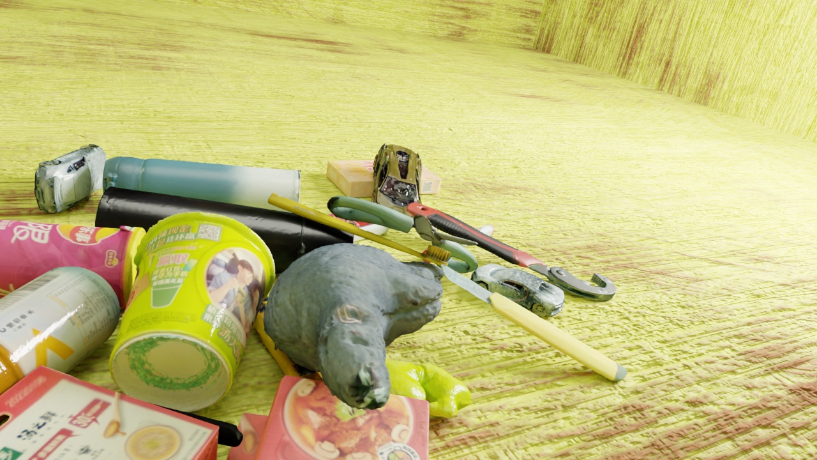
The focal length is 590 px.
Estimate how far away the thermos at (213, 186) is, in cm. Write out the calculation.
Opposite edges: (103, 174), (299, 191)
Physical size across the line of sight ≈ 23.3 cm
Size in pixels = √((299 - 103)² + (191 - 174)²) = 197 px
Distance from the camera = focal length · physical size / size in pixels = 590 · 23.3 / 197 = 69.8 cm
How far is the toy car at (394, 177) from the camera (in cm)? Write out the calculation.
Opposite edges: (397, 145), (397, 210)
Physical size across the line of sight ≈ 9.1 cm
Size in pixels = 210 - 145 = 65 px
Distance from the camera = focal length · physical size / size in pixels = 590 · 9.1 / 65 = 82.6 cm
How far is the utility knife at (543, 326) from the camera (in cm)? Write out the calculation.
Opposite edges: (442, 268), (623, 377)
Physical size across the line of sight ≈ 19.9 cm
Size in pixels = √((623 - 442)² + (377 - 268)²) = 211 px
Distance from the camera = focal length · physical size / size in pixels = 590 · 19.9 / 211 = 55.6 cm
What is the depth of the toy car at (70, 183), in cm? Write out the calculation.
Opposite edges: (34, 193), (104, 167)
Physical size across the line of sight ≈ 8.5 cm
Size in pixels = √((104 - 34)² + (193 - 167)²) = 75 px
Distance from the camera = focal length · physical size / size in pixels = 590 · 8.5 / 75 = 66.9 cm
